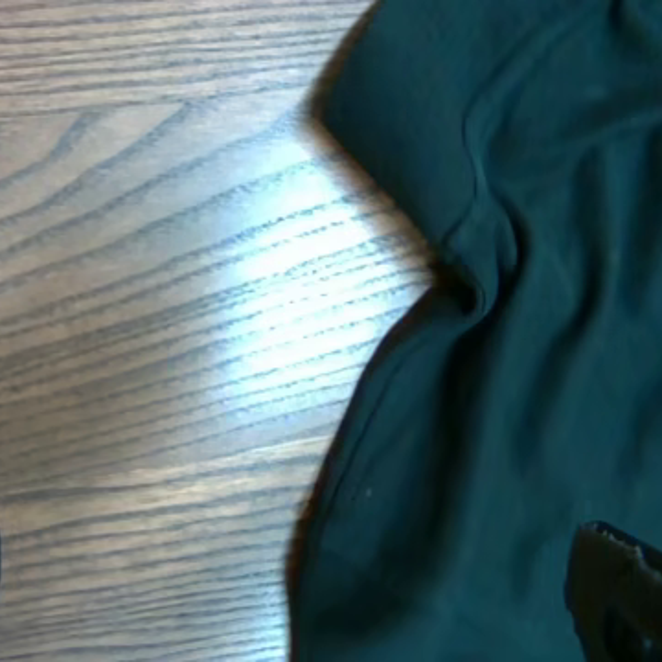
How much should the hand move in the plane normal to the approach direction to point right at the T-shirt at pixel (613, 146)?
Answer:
122 millimetres to the right, then 38 millimetres up.
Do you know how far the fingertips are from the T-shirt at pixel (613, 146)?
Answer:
203 millimetres.
